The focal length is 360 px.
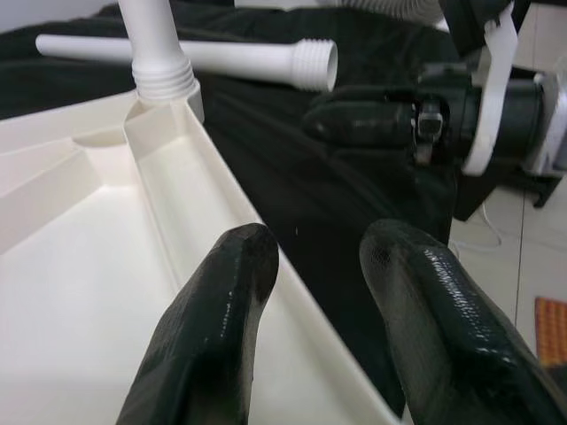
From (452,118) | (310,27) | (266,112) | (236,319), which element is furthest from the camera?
(310,27)

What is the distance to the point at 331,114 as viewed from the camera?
23.5 cm

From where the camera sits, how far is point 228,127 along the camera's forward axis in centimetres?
32.8

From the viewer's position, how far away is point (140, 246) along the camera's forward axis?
21.9 cm

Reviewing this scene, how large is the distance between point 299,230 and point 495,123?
12.5 cm

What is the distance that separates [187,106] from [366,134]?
5.80 inches

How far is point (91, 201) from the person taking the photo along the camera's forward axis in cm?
25.5

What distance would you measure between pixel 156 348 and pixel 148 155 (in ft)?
0.815

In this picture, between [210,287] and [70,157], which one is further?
[70,157]

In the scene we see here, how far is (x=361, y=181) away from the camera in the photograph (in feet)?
0.838

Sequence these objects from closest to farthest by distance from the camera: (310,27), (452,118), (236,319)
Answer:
(236,319) → (452,118) → (310,27)

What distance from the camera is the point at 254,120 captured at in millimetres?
332

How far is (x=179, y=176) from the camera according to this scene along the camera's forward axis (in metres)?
0.263

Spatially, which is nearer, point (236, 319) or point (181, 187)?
point (236, 319)

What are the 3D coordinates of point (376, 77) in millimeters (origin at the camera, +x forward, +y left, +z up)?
(370, -92, 138)

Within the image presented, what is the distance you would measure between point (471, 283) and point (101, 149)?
0.874 feet

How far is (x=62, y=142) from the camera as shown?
0.264 m

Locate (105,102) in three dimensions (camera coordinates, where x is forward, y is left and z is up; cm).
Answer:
(27.4, 13.7, 8.3)

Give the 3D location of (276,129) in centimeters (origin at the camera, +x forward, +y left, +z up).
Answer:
(31.8, 0.8, 7.2)

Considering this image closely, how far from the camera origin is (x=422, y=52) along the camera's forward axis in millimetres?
401

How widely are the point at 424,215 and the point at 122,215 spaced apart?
19.7 centimetres

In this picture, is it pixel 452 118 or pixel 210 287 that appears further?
pixel 452 118

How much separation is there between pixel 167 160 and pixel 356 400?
21.5 cm
